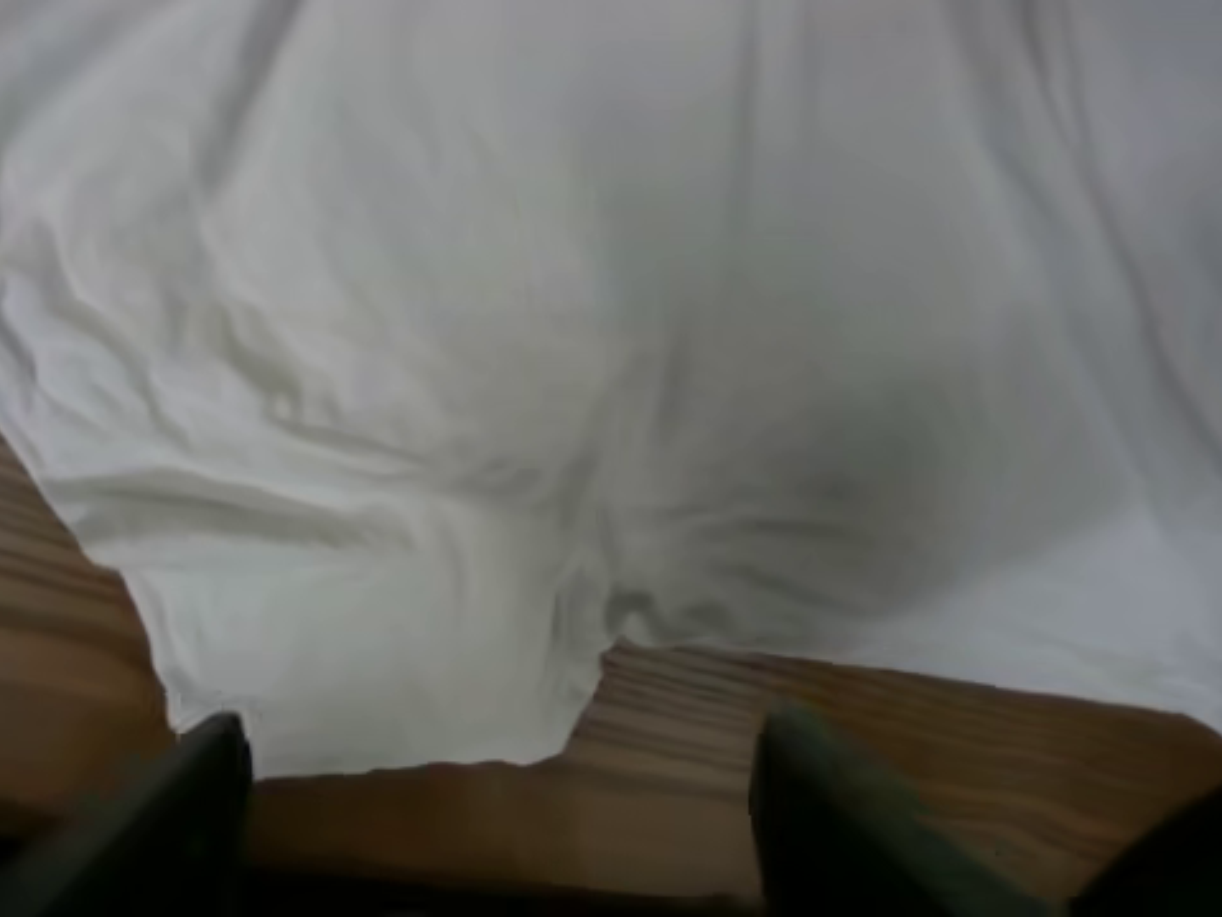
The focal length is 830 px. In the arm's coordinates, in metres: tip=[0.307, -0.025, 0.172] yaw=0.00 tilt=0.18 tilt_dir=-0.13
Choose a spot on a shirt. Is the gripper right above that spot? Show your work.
Shirt: pixel (581, 357)
Spot straight below the gripper: (399, 297)
Error right in the picture: about 0.060 m
Error up in the picture: about -0.023 m
Picture right, in the arm's axes = (cos(yaw), sin(yaw)) = (cos(0.00), sin(0.00)) = (1.000, 0.000)
Picture up, in the arm's axes = (-sin(yaw), cos(yaw)) = (0.000, 1.000)
Move = error right * picture right + error up * picture up = 0.060 * (1.000, 0.000) + (-0.023) * (0.000, 1.000) = (0.060, -0.023) m
Target = tip + move = (0.307, -0.025) + (0.060, -0.023) = (0.367, -0.048) m
Distance to move = sqrt(0.060^2 + (-0.023)^2) = 0.064 m
Lined up (within 0.02 m)? 0.064 >= 0.02, so no
